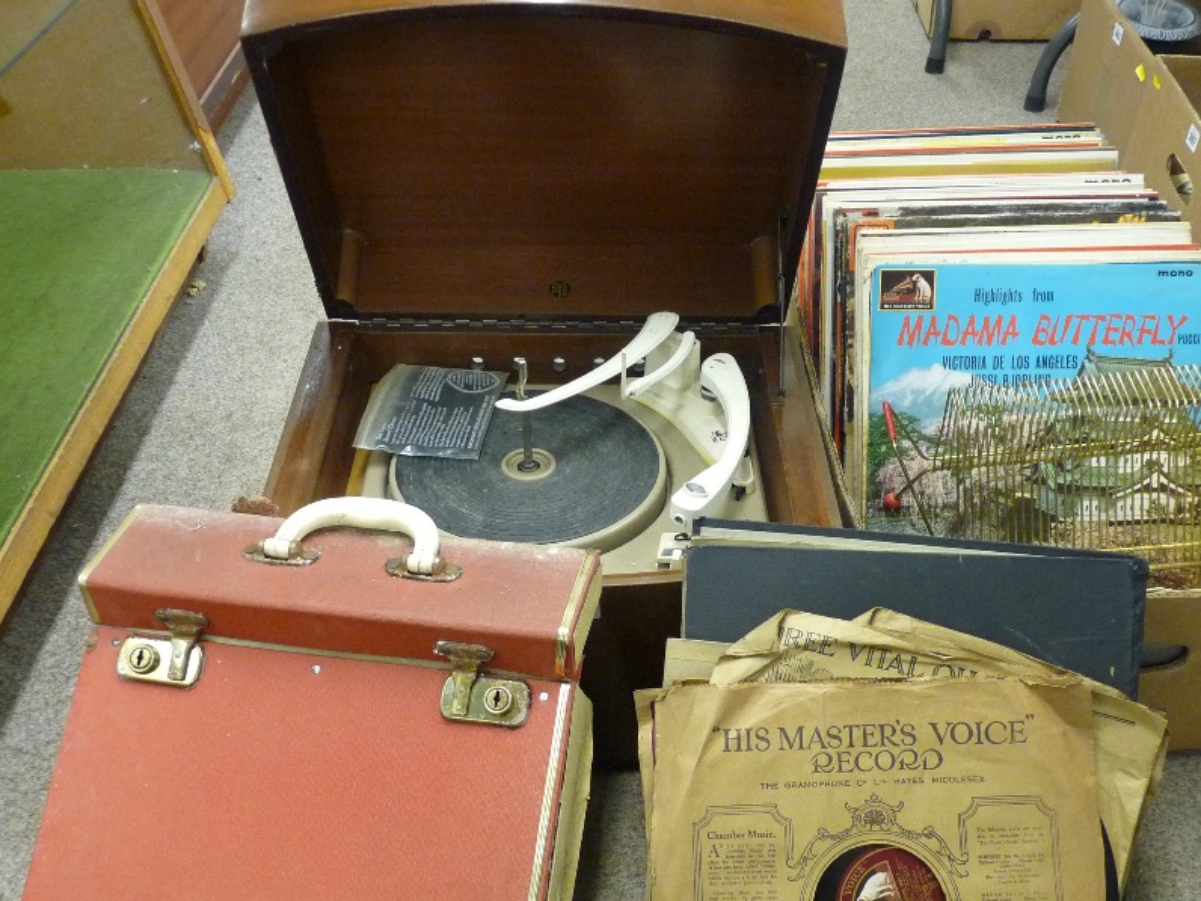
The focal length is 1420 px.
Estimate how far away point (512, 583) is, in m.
0.881
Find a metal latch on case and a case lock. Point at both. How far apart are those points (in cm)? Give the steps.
Metal latch on case: pixel (479, 688), depth ≈ 88.3 cm
Case lock: pixel (166, 651), depth ≈ 90.7 cm
Offset across the image ≈ 20.5 cm
Depth offset = 90.7 − 88.3 = 2.4 cm
Distance = √(offset across the image² + depth offset²) = √(20.5² + 2.4²) = 20.6 cm
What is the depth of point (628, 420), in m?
1.116
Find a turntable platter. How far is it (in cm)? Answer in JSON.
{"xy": [549, 488], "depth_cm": 106.6}
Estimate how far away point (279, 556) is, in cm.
89.3
